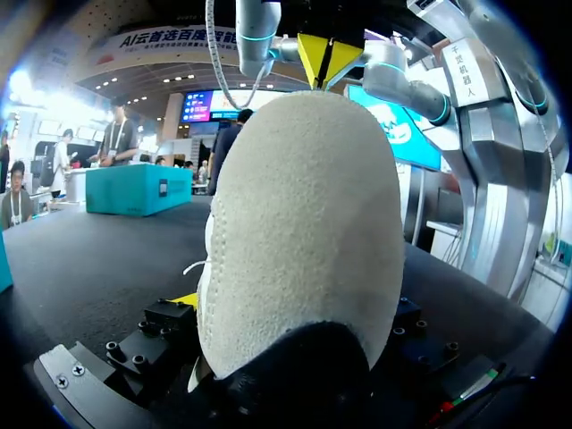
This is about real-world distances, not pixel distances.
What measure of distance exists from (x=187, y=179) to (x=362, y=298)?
786mm

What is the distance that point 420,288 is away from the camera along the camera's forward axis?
17.7 cm

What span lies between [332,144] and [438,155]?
83.15 inches

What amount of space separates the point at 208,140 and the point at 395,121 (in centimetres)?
548.3

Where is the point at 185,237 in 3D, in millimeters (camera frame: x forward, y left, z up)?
(300, 175, -33)

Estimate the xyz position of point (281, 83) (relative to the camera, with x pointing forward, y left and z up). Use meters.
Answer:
(5.840, 0.133, 5.110)

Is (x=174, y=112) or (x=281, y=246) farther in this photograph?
(x=174, y=112)

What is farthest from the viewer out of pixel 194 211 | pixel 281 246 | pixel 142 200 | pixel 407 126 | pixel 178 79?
pixel 178 79

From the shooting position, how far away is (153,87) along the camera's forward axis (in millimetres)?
4126

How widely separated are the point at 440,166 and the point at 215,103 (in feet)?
21.767

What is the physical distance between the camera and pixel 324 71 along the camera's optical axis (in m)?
0.092

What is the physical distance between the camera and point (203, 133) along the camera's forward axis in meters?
5.313

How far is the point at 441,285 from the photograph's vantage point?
0.175 meters

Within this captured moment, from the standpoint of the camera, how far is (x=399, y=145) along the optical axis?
138.3 cm

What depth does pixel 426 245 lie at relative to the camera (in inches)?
63.65

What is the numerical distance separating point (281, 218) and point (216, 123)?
662.8 cm

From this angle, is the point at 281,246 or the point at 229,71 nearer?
the point at 281,246

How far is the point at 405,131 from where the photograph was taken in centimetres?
135.2

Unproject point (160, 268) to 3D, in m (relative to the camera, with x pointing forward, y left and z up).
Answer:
(0.180, 0.144, -0.058)

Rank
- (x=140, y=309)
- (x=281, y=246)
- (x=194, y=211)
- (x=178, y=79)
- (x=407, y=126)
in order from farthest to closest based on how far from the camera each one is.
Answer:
(x=178, y=79), (x=407, y=126), (x=194, y=211), (x=140, y=309), (x=281, y=246)

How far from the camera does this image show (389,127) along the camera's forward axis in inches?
53.98

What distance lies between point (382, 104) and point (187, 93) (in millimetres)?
6690

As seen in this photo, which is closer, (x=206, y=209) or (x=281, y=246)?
(x=281, y=246)
